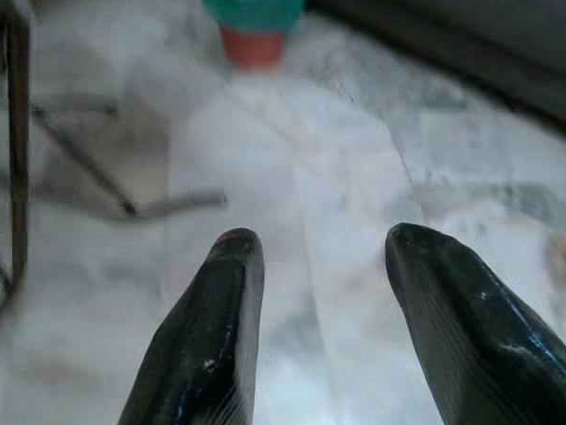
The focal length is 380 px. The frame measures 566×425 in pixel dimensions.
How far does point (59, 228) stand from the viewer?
858 mm

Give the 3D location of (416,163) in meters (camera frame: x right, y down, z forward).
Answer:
(0.348, -0.128, 0.987)

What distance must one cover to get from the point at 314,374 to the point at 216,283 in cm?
72.4

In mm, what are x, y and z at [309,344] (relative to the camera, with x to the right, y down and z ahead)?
(52, 262, 752)

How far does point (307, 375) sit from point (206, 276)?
2.351ft

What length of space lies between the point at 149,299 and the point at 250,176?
363mm

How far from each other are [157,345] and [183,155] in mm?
935

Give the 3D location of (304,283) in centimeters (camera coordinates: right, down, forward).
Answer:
(4.4, 15.1, 80.8)

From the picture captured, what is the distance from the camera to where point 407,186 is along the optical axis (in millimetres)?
945

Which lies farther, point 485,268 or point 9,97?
point 9,97

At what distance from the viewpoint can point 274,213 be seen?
34.67 inches

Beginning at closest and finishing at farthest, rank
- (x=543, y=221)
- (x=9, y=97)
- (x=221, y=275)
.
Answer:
(x=221, y=275)
(x=9, y=97)
(x=543, y=221)

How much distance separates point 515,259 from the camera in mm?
867

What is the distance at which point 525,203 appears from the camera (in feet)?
3.100

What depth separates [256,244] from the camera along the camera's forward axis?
9.3cm

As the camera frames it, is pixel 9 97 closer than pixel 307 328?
Yes

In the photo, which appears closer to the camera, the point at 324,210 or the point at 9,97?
the point at 9,97

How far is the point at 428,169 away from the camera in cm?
97.9

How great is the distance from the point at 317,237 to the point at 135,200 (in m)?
0.431

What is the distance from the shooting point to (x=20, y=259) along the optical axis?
0.676 m

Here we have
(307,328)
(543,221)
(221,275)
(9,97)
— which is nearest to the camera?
(221,275)

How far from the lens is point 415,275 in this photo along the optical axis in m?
0.080
